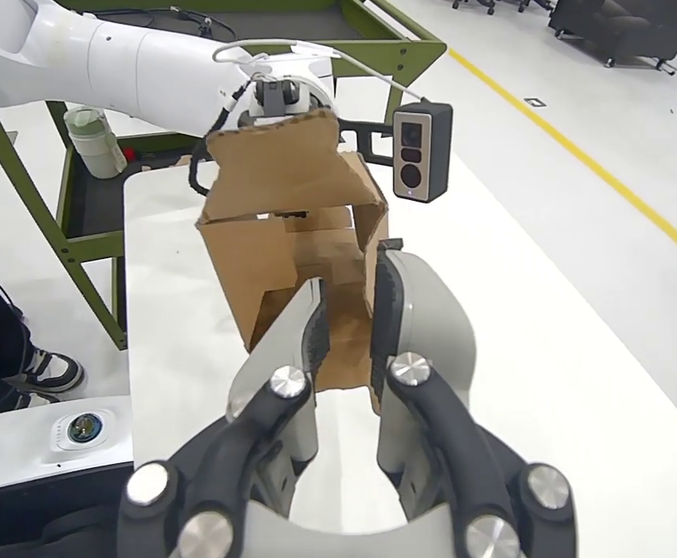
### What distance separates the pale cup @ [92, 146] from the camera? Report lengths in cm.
about 82.5 cm

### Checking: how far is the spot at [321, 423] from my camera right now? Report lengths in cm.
about 40.5 cm

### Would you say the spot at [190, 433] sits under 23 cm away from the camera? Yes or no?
no

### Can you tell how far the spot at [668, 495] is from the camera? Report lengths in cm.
about 36.6 cm

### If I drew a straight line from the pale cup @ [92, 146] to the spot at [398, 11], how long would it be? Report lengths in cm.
about 70.9 cm

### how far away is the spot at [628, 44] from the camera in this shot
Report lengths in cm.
about 307.2 cm

